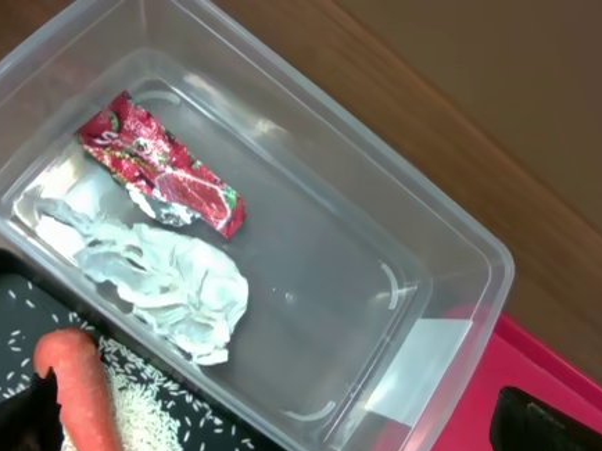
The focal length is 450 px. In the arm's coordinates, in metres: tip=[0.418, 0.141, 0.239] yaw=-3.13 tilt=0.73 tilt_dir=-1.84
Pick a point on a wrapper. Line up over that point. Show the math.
Wrapper: pixel (162, 165)
Where the gripper would land: (204, 379)
Gap right in the picture ≈ -0.033 m
Gap up in the picture ≈ 0.154 m
Picture right, in the arm's axes = (cos(yaw), sin(yaw)) = (cos(-3.13), sin(-3.13)) = (-1.000, -0.012)
Picture up, in the arm's axes = (-sin(yaw), cos(yaw)) = (0.012, -1.000)
Move = gap right × picture right + gap up × picture up = -0.033 × (-1.000, -0.012) + 0.154 × (0.012, -1.000) = (0.035, -0.154) m
Goal = tip + move = (0.418, 0.141) + (0.035, -0.154) = (0.453, -0.013) m
Length of the move = √(0.035² + (-0.154)²) = 0.158 m
Lined up already (within 0.02 m)? 0.158 ≥ 0.02, so no
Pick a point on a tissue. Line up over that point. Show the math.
Tissue: pixel (158, 271)
Where the gripper would land: (204, 379)
Gap right in the picture ≈ -0.030 m
Gap up in the picture ≈ 0.069 m
Picture right, in the arm's axes = (cos(yaw), sin(yaw)) = (cos(-3.13), sin(-3.13)) = (-1.000, -0.012)
Picture up, in the arm's axes = (-sin(yaw), cos(yaw)) = (0.012, -1.000)
Move = gap right × picture right + gap up × picture up = -0.030 × (-1.000, -0.012) + 0.069 × (0.012, -1.000) = (0.031, -0.069) m
Goal = tip + move = (0.418, 0.141) + (0.031, -0.069) = (0.449, 0.072) m
Length of the move = √(0.031² + (-0.069)²) = 0.076 m
Lined up already (within 0.02 m)? 0.076 ≥ 0.02, so no
